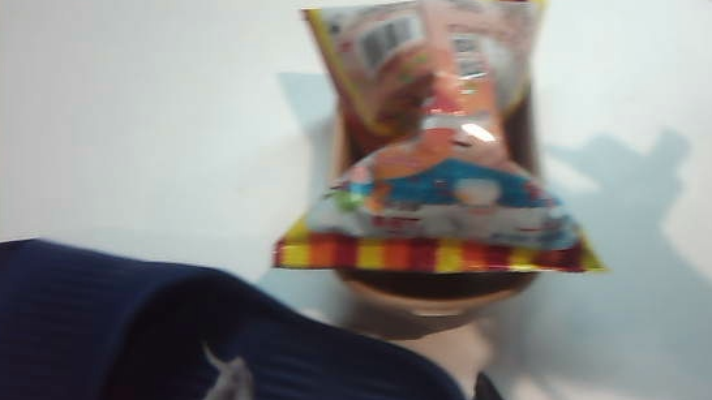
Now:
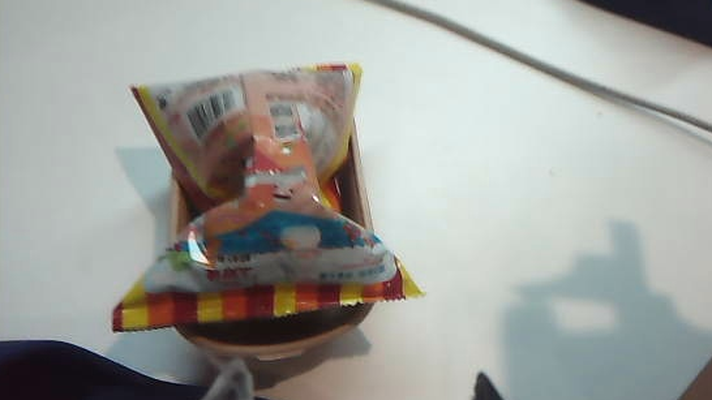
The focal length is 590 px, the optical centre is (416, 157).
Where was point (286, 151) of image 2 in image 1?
[467, 92]
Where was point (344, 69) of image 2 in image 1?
[530, 1]
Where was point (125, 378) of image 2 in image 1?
[282, 311]
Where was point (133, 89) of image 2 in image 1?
[304, 12]
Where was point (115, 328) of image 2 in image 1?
[276, 264]
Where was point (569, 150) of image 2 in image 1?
out of view
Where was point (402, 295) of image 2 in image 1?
[580, 268]
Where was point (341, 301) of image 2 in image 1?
[510, 266]
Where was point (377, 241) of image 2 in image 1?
[559, 203]
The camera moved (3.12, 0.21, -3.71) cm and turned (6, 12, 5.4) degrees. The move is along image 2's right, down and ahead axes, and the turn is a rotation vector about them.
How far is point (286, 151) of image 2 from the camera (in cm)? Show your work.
Match in image 1: (467, 92)
Lens distortion: small
Corrected for the turn = (467, 92) rotated by (-6, -12, -5.4) degrees = (340, 155)
Parallax in x = 340 - 286 = 54 px
Pixels from centre = 340 - 416 = -76 px
Depth = (focal length * move right - pixels from centre * move ahead) / parallax = (590 * 3.12 - (-76) * (-3.71)) / 54 = (1840.8 - 281.96) / 54 = 1558.84 / 54 = 28.9 cm
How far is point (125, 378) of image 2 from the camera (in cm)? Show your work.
Match in image 1: (282, 311)
Lens distortion: small
Corrected for the turn = (282, 311) rotated by (-6, -12, -5.4) degrees = (156, 413)
Parallax in y = 413 - 378 = 35 px
Pixels from centre = 413 - 157 = 256 px
Depth = (focal length * move down - pixels from centre * move ahead) / parallax = (590 * 0.21 - 256 * (-3.71)) / 35 = (123.9 - (-949.76)) / 35 = 1073.66 / 35 = 30.7 cm
